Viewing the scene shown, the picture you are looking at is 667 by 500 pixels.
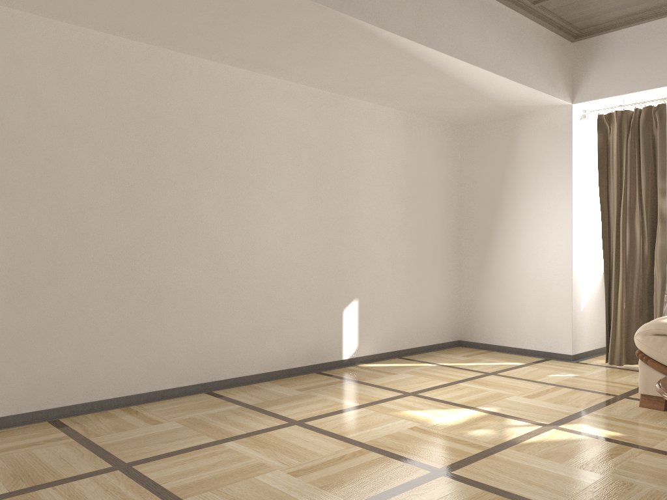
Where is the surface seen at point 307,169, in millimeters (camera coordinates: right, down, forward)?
(-211, -644, 4627)

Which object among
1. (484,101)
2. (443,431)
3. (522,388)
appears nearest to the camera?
(443,431)

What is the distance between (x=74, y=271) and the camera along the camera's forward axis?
134 inches

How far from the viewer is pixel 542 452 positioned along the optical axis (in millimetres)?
2776

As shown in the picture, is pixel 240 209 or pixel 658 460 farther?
pixel 240 209

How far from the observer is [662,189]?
4.72m

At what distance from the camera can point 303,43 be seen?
369 centimetres

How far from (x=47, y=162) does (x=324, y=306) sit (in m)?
2.33

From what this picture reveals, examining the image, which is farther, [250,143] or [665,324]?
[250,143]

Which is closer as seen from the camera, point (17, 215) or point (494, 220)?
point (17, 215)

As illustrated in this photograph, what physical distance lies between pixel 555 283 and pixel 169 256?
3.44m

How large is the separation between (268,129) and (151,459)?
2.55 metres

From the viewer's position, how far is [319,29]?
3.47 metres

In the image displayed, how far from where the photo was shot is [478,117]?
18.6 feet

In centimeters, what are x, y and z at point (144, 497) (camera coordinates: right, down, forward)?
(-74, 97, 225)

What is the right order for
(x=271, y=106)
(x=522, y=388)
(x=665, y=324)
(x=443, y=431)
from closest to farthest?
(x=443, y=431), (x=665, y=324), (x=522, y=388), (x=271, y=106)

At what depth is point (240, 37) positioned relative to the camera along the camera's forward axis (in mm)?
3595

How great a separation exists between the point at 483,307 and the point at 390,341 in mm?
1146

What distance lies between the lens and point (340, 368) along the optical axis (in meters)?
4.80

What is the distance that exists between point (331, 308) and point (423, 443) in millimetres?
2001

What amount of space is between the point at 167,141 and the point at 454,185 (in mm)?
3200

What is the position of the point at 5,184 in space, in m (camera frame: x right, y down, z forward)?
(-1.79, -0.36, 3.16)

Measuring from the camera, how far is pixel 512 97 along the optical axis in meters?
4.96
